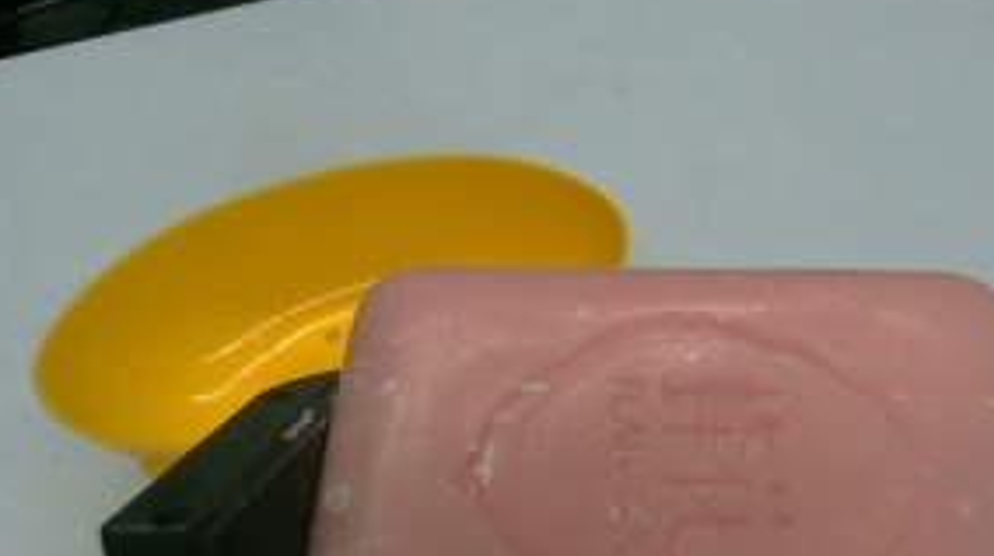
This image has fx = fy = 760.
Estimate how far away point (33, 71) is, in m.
0.301
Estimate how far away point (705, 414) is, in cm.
7.6
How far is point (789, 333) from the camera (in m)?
0.079
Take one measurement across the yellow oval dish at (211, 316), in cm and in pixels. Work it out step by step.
Physical span ≈ 12.0 cm
Edge pixels: (46, 402), (556, 172)
Apparent span = sqrt((556 - 46)^2 + (402 - 172)^2) = 559 px
